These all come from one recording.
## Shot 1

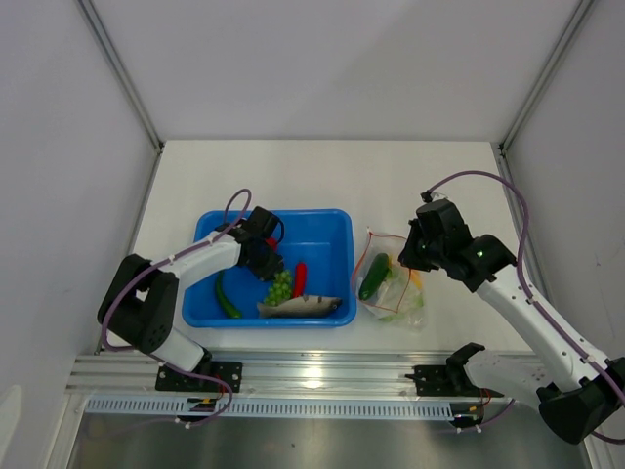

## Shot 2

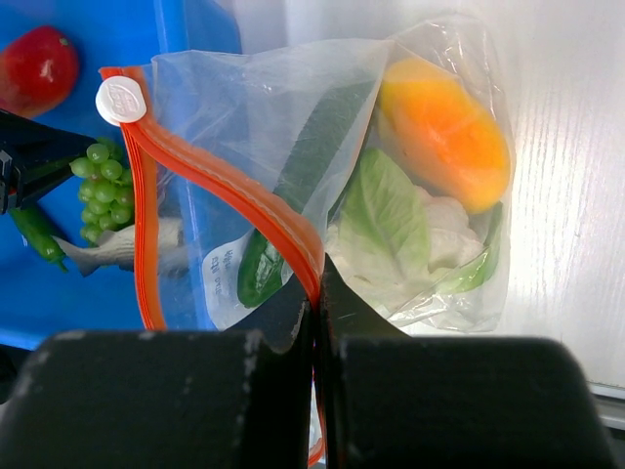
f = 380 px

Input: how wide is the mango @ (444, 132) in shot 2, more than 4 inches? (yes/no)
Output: no
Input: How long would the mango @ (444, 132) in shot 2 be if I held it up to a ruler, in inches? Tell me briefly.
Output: That's around 5 inches.
